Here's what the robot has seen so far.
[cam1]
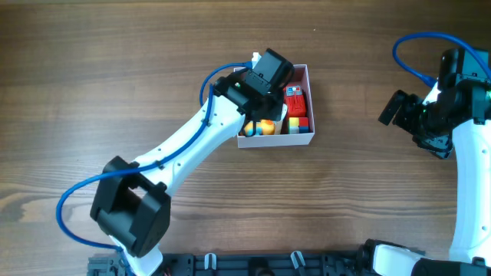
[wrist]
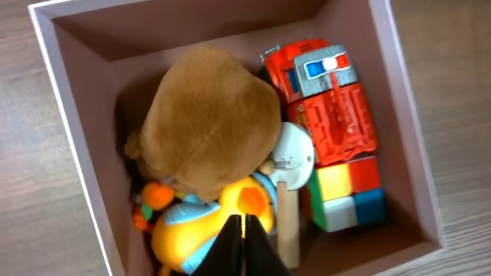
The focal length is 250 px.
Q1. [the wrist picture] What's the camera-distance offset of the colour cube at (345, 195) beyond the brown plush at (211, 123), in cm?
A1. About 2.8 cm further away.

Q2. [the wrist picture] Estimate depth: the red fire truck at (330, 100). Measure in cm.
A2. Estimated at 16.5 cm.

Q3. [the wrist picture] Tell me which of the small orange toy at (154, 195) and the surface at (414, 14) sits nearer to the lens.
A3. It's the small orange toy at (154, 195).

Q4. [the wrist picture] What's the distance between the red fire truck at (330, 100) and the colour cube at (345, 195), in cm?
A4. ~7.0 cm

